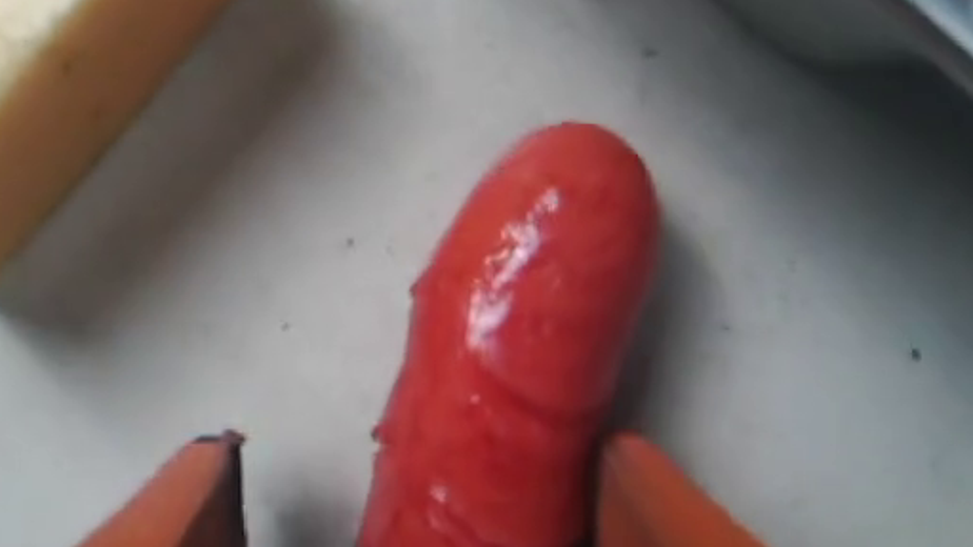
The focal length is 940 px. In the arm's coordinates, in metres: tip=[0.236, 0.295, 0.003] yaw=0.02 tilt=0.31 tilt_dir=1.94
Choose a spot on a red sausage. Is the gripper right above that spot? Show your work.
Red sausage: pixel (505, 424)
Where the gripper would land: (417, 499)
Error right in the image ≈ 0.011 m
Error up in the image ≈ 0.014 m
Image right, in the arm's axes = (cos(yaw), sin(yaw)) = (cos(0.02), sin(0.02)) = (1.000, 0.020)
Image up, in the arm's axes = (-sin(yaw), cos(yaw)) = (-0.020, 1.000)
Move = error right * image right + error up * image up = 0.011 * (1.000, 0.020) + 0.014 * (-0.020, 1.000) = (0.011, 0.014) m
Goal = tip + move = (0.236, 0.295) + (0.011, 0.014) = (0.247, 0.309) m
Length of the move = sqrt(0.011^2 + 0.014^2) = 0.018 m
Lined up (within 0.02 m)? 0.018 < 0.02, so yes
